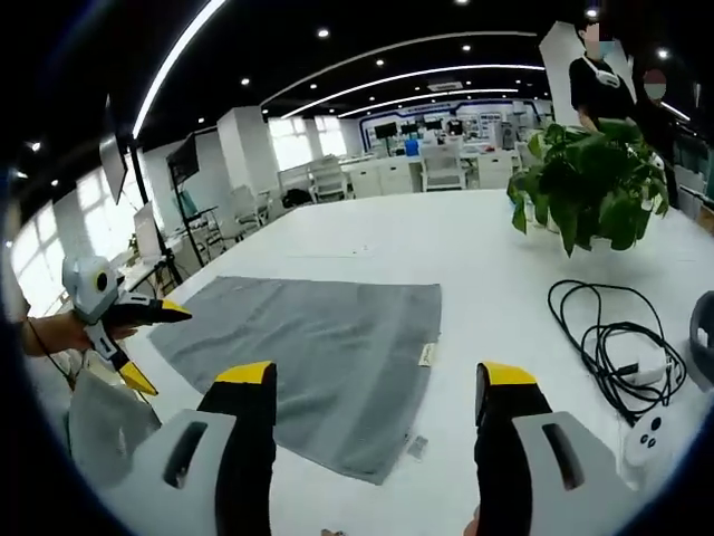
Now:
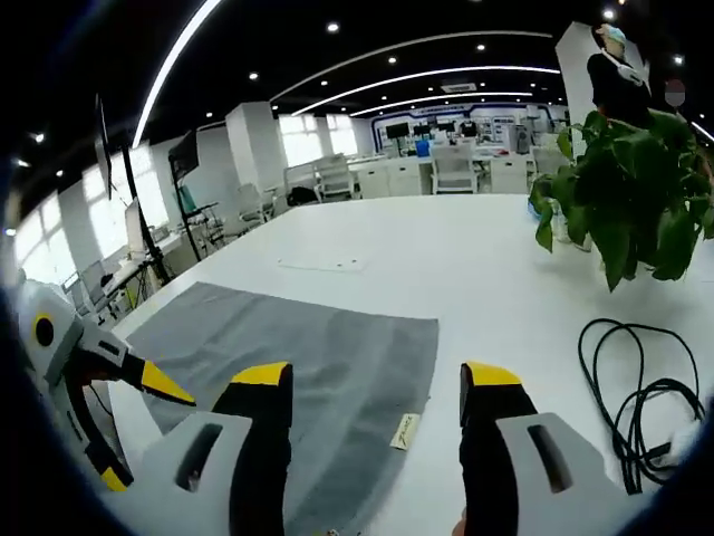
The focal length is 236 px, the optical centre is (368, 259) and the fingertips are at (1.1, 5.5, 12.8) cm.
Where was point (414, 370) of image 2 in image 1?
[426, 319]
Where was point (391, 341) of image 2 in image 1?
[405, 301]
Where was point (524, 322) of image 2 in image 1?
[505, 284]
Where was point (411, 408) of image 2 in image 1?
[428, 340]
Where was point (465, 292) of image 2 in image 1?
[458, 266]
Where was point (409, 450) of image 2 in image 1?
[432, 366]
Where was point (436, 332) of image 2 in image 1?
[439, 292]
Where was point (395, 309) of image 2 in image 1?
[405, 280]
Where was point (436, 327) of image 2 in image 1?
[439, 289]
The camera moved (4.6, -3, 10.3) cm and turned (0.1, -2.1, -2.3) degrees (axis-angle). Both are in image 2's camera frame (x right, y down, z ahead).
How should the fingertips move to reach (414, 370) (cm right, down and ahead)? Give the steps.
Same point in image 1: (426, 319)
Lens distortion: too large to triangulate
Depth by eye ≈ 24.6 cm
Right of the camera ≈ 5.3 cm
Down from the camera ≈ 12.7 cm
From the fingertips = (right, down, depth) - fingertips = (5.3, 12.7, 24.6) - (1.1, 5.5, 12.8) = (4.2, 7.2, 11.8) cm
Between the fingers? no
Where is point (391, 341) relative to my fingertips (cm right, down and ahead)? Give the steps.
Same point in image 1: (405, 301)
Lens distortion: small
Without the rotation = (405, 301) rotated by (-0.1, 2.1, 2.3) degrees = (412, 303)
Parallax in y = 303 - 341 = -38 px
Pixels from centre = 303 - 259 = 44 px
Depth = (focal length × move down - pixels from centre × move ahead) / parallax = (236 × (-3) - 44 × 10.3) / (-38) = (-708 - 453.2) / (-38) = -1161.2 / (-38) = 30.6 cm
Right of the camera ≈ 3.1 cm
Down from the camera ≈ 11.0 cm
From the fingertips = (right, down, depth) - fingertips = (3.1, 11.0, 30.6) - (1.1, 5.5, 12.8) = (2.0, 5.5, 17.8) cm
Between the fingers? no
